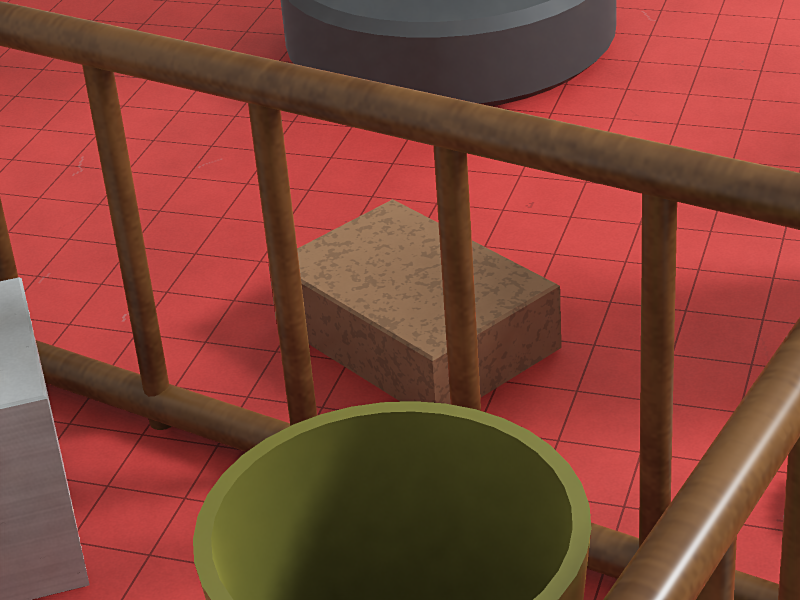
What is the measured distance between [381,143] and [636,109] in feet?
0.299

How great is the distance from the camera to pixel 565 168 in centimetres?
36.4

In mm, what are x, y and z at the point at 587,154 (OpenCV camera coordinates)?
(38, -30, 360)

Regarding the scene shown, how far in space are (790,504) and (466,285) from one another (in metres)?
0.105

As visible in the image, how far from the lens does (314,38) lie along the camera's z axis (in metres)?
0.637

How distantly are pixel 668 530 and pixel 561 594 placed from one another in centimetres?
2.2

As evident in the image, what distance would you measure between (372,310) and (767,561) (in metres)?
0.129

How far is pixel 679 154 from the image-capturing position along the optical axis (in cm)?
35.2

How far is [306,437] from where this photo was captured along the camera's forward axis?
311 mm

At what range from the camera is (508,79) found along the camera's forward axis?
624 mm

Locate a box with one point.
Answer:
(401, 306)

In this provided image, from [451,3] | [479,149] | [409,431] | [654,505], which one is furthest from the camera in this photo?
[451,3]

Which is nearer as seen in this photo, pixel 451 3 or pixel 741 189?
pixel 741 189

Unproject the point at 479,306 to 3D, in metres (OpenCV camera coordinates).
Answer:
(0.022, 0.002, 0.487)

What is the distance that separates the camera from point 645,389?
0.386m

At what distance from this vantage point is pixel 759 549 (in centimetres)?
43.2

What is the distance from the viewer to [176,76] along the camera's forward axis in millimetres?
409

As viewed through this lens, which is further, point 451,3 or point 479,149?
point 451,3
